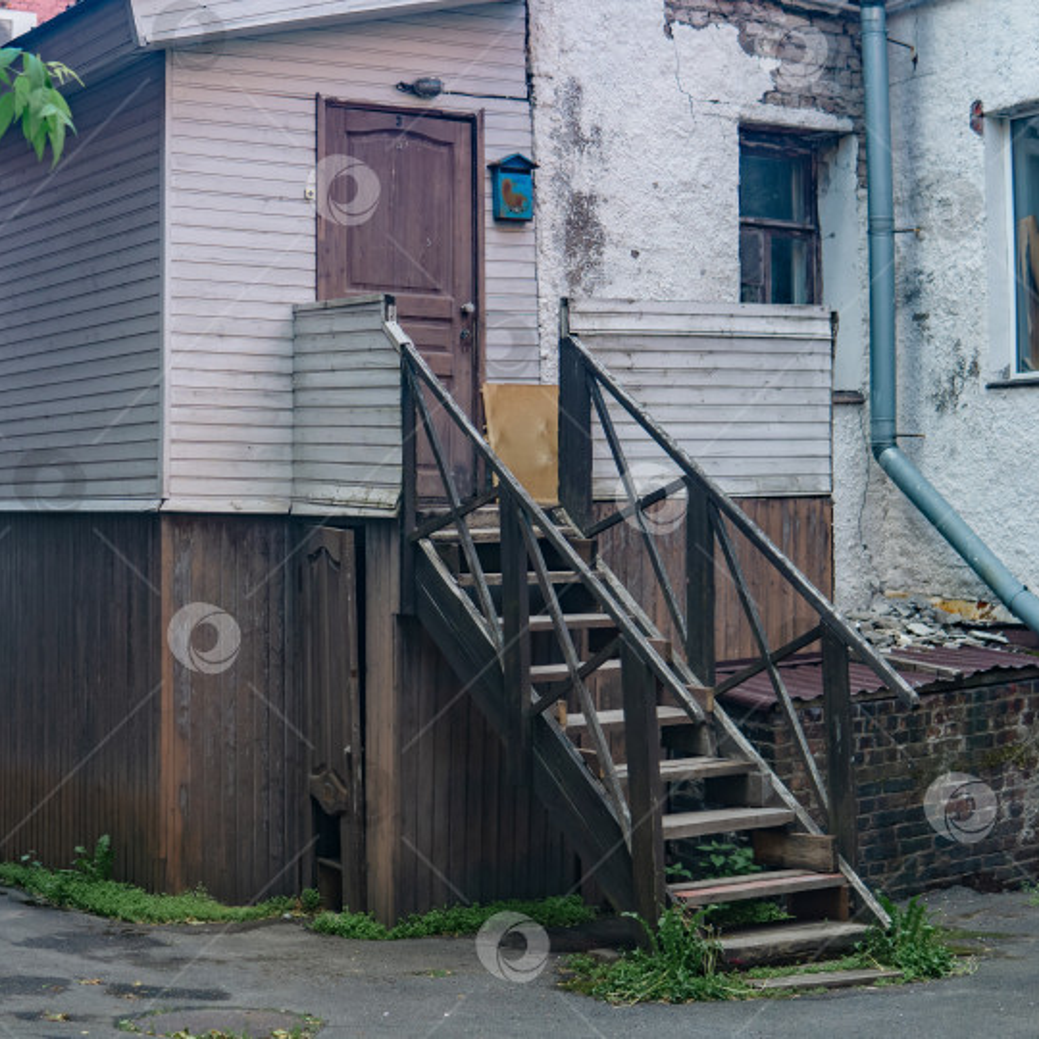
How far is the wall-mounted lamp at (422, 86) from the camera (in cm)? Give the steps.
Edges: (396, 89), (443, 82)
Real span ≈ 29.1 cm
Span in pixels = √((443 − 396)² + (89 − 82)²) = 48 px
Focal length ≈ 1640 px
Depth = focal length × real span ÷ span in pixels = 1640 × 29.1 ÷ 48 = 994.2 cm
